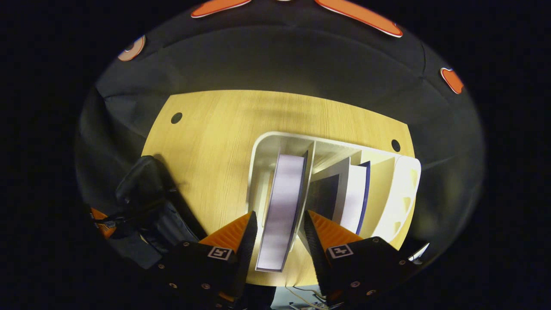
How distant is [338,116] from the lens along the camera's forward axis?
403mm

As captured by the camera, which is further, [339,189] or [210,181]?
[210,181]

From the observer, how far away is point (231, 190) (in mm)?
353

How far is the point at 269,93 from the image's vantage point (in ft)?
1.427

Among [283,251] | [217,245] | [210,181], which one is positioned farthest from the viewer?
[210,181]

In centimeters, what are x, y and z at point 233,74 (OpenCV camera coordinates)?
(-13.0, -29.4, 33.6)

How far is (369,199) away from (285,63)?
413 mm

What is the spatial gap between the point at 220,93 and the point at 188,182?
38.3cm

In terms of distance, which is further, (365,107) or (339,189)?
(365,107)

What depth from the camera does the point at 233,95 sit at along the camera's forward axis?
0.442 m

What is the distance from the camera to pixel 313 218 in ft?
0.418

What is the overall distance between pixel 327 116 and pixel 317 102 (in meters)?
0.065

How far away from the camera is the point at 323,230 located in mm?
100

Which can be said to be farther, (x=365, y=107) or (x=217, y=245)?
(x=365, y=107)

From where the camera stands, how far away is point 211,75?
330 mm

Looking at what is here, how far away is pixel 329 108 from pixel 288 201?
15.75 inches

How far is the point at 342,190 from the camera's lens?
14.0 centimetres

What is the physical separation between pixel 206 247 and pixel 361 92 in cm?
49.8

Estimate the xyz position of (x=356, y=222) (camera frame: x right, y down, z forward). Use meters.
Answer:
(0.090, 0.080, 0.118)

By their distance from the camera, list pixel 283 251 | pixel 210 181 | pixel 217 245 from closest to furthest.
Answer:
pixel 217 245, pixel 283 251, pixel 210 181

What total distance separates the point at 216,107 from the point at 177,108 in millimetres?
209

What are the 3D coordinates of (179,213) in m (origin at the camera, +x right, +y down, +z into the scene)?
(-0.276, 0.179, 0.296)

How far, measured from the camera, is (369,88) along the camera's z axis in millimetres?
281
